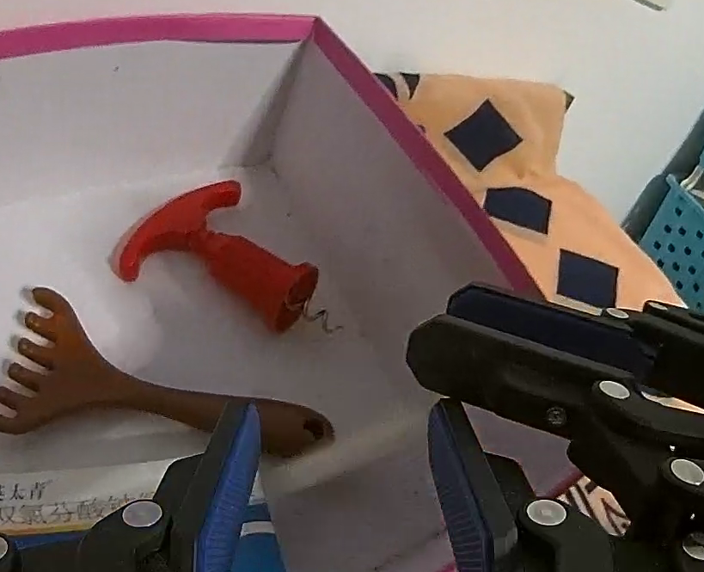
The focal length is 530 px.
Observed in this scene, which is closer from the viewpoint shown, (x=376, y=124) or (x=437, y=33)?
(x=376, y=124)

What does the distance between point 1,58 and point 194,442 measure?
18.5cm

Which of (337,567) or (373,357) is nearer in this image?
(337,567)

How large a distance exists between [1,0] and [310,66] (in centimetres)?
16.6

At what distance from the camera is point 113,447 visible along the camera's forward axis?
192 mm

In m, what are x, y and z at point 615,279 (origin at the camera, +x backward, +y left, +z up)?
(-0.386, -0.210, 0.004)

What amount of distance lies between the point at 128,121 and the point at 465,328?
207mm

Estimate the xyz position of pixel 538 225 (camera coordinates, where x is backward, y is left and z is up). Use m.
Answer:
(-0.401, -0.148, 0.047)

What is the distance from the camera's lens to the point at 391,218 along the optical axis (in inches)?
9.23

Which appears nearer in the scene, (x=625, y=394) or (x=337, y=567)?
(x=625, y=394)

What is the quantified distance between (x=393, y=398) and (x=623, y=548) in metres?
0.18

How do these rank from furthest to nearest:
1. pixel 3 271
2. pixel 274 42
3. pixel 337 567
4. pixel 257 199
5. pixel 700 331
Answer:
pixel 257 199
pixel 274 42
pixel 3 271
pixel 337 567
pixel 700 331

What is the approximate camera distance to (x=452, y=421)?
10.8cm

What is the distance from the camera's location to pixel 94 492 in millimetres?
158

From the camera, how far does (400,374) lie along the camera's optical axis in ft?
0.83

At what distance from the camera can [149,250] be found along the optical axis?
25.0 cm

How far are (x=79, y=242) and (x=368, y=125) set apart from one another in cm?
15.5

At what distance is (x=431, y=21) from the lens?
33.4cm

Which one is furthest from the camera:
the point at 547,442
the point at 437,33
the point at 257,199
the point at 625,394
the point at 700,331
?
the point at 437,33

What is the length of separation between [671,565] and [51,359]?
221 mm

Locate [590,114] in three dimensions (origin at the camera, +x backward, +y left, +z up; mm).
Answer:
(-529, -268, 190)

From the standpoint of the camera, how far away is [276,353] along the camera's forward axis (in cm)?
24.7

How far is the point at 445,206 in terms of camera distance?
8.06 inches
